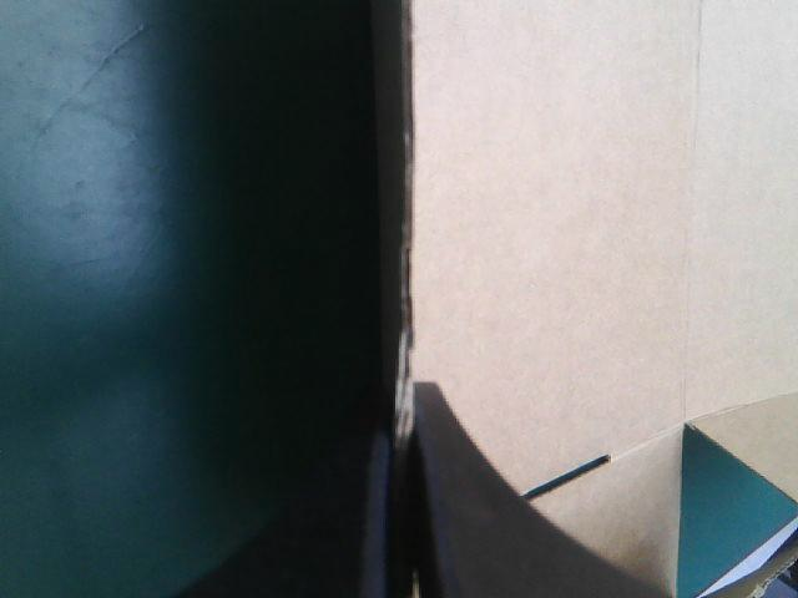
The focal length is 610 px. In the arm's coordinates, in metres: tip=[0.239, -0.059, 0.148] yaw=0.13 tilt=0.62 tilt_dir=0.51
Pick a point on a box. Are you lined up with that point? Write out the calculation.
Box: pixel (549, 249)
Where the gripper would land if it went straight down: (260, 349)
Error right in the image ~ 0.124 m
Error up in the image ~ 0.018 m
Image right, in the arm's axes = (cos(yaw), sin(yaw)) = (cos(0.13), sin(0.13)) = (0.992, 0.130)
Image up, in the arm's axes = (-sin(yaw), cos(yaw)) = (-0.130, 0.992)
Move = error right * image right + error up * image up = 0.124 * (0.992, 0.130) + 0.018 * (-0.130, 0.992) = (0.121, 0.034) m
New position = tip + move = (0.239, -0.059) + (0.121, 0.034) = (0.360, -0.025) m
Length of the move = sqrt(0.121**2 + 0.034**2) = 0.126 m
Lined up (within 0.02 m)? 0.126 >= 0.02, so no
